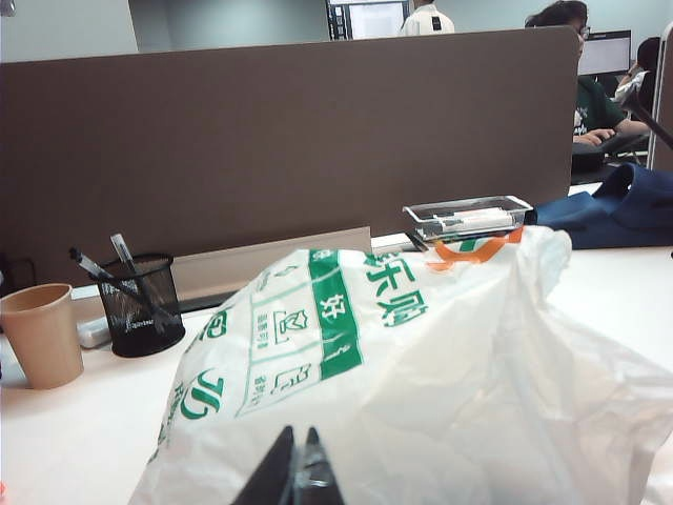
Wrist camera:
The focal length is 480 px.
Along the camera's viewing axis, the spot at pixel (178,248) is 75.2 cm out.
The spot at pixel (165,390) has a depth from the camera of 47.7 cm.
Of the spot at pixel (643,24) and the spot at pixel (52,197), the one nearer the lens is the spot at pixel (52,197).
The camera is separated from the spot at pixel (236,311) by 30.9 cm.
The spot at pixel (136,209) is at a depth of 71.7 cm.
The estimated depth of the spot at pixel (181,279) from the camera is 72.9 cm.
